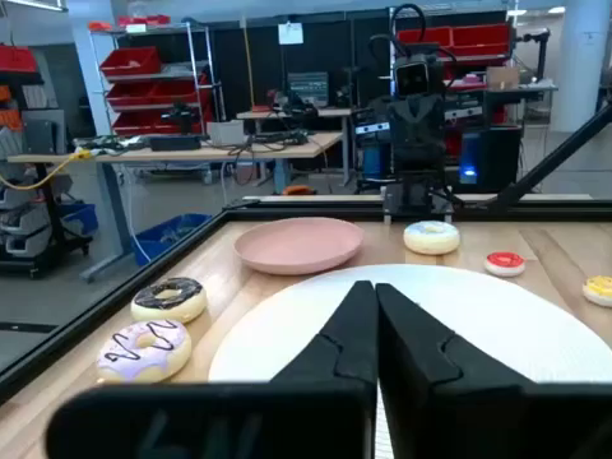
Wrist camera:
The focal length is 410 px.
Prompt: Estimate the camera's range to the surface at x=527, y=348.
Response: Its depth is about 0.367 m.

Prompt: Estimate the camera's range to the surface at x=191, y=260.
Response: Its depth is about 0.641 m.

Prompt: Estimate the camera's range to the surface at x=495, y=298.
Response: Its depth is about 0.452 m.

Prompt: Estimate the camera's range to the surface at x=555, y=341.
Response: Its depth is about 0.373 m.

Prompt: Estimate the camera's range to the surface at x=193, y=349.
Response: Its depth is about 0.424 m.

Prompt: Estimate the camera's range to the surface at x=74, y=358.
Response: Its depth is about 0.427 m.

